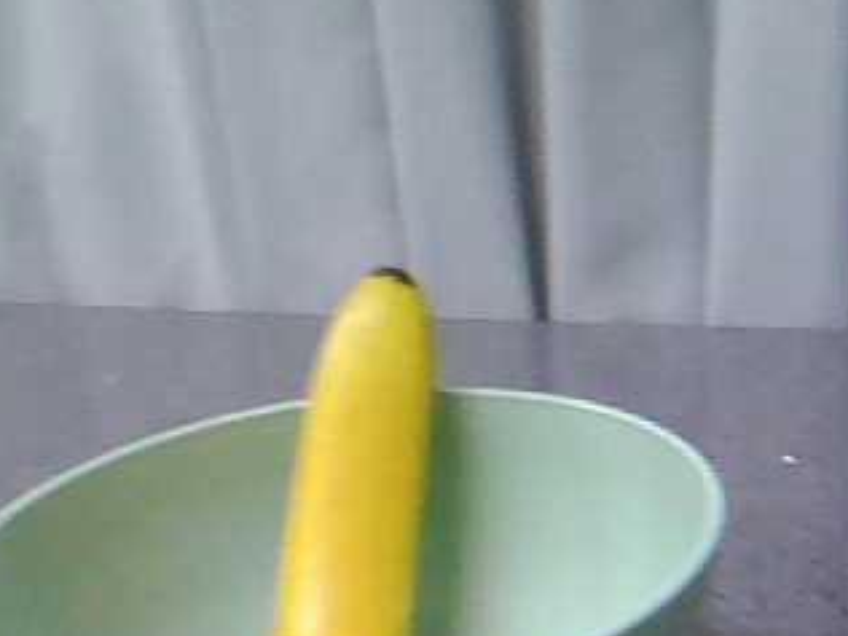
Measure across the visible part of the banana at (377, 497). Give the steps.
True size ≈ 4.1 cm
Opposite edges: (291, 488), (427, 503)
Size in pixels = √((427 − 291)² + (503 − 488)²) = 137 px
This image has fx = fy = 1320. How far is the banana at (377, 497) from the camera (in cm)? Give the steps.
Depth = focal length × true size / size in pixels = 1320 × 4.1 / 137 = 39.5 cm
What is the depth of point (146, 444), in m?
0.409
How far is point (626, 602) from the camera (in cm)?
40.3
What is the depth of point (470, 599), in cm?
43.7
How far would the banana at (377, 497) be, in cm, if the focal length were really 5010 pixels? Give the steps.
Depth = focal length × true size / size in pixels = 5010 × 4.1 / 137 = 149.9 cm
